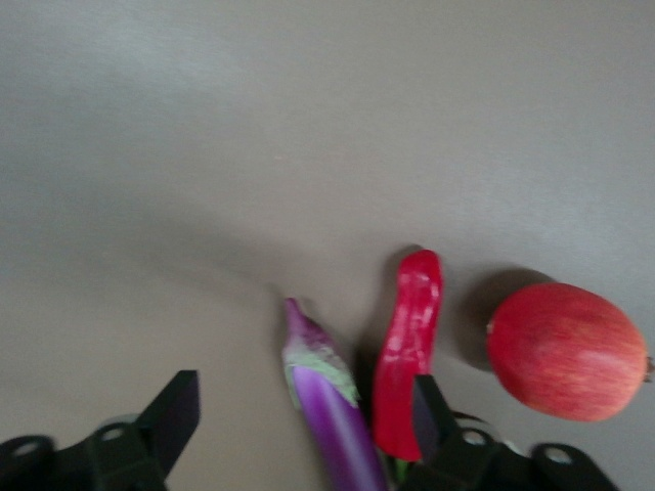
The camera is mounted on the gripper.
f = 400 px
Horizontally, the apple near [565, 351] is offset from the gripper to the right.
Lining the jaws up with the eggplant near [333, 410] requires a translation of 1.2 cm to the right and 4.3 cm down.
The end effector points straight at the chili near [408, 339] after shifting 5.6 cm to the right and 0.3 cm up.
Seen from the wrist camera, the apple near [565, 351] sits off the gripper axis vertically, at 0.7 cm up.
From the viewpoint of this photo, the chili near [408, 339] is 23.5 cm away.
